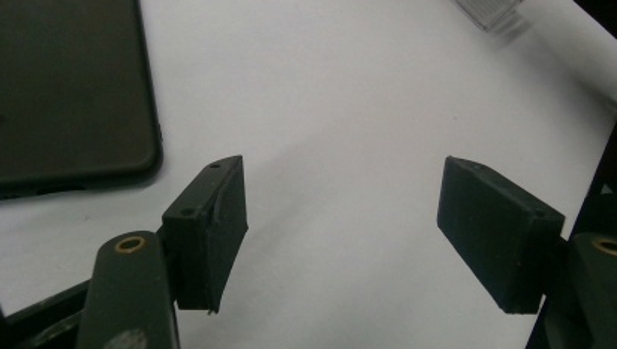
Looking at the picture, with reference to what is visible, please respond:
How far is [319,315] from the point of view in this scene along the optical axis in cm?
14.3

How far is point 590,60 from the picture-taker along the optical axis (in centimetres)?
35.9

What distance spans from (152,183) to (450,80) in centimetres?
22.6

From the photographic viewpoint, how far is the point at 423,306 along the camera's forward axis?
6.40 inches

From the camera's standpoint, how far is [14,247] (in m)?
0.116

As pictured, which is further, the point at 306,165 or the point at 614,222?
the point at 614,222

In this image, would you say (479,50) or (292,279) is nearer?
(292,279)

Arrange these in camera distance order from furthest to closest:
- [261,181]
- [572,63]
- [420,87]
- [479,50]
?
[572,63] > [479,50] > [420,87] > [261,181]

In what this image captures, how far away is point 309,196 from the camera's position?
0.167 m

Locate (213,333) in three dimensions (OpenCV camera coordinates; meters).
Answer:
(-0.037, 0.062, 0.127)

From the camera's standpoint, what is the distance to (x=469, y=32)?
11.61 inches

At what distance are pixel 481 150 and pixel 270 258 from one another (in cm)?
17.3

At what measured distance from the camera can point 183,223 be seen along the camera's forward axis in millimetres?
68

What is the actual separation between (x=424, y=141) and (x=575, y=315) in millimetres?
160

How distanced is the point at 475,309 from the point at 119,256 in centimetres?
17.7

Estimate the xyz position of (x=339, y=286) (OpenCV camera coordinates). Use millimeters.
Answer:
(14, 53, 152)

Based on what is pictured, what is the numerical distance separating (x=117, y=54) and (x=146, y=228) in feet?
0.279

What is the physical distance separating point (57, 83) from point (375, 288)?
17.0 cm

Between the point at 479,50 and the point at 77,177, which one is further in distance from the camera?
the point at 479,50

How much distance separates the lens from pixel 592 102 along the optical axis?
320 millimetres

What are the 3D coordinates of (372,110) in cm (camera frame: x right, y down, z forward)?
(4.1, -4.2, 20.9)

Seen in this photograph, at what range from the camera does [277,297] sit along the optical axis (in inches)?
5.54

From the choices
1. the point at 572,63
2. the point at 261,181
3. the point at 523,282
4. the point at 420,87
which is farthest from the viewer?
the point at 572,63
